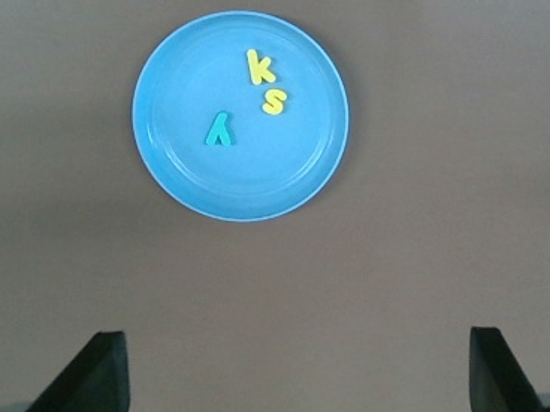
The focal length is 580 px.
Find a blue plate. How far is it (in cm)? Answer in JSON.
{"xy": [172, 164], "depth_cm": 55.0}
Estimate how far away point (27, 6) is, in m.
0.526
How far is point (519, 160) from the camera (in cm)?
58.5
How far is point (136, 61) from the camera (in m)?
0.542
